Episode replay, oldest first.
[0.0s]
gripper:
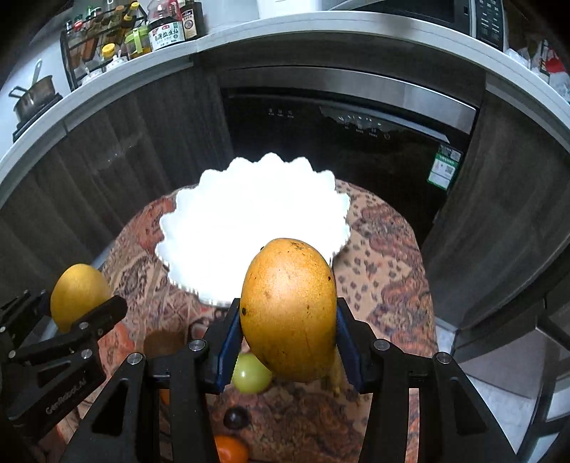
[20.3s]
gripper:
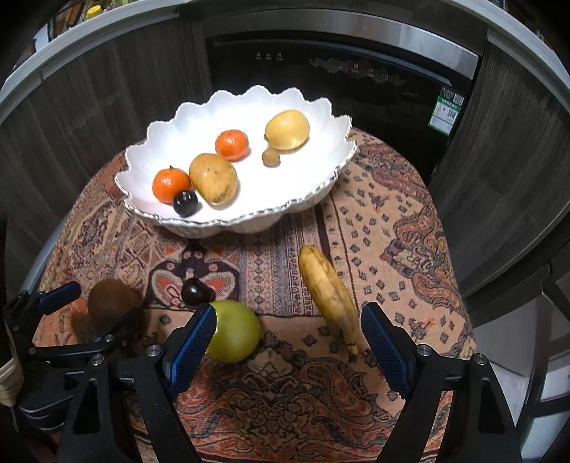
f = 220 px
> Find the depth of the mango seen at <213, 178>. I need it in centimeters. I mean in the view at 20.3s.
roughly 21.5 centimetres
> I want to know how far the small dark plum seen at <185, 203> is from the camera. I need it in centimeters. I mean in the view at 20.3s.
roughly 21.0 centimetres
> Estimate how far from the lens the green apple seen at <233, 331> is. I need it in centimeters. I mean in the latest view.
roughly 13.5 centimetres
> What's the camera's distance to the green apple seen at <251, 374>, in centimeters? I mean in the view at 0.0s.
roughly 19.4 centimetres
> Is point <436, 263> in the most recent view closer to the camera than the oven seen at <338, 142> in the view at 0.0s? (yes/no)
yes
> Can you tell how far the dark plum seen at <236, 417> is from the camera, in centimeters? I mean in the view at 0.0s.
roughly 17.7 centimetres
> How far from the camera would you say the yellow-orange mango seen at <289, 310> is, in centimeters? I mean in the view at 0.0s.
roughly 8.9 centimetres
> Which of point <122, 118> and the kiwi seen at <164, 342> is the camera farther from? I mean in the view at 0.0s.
point <122, 118>
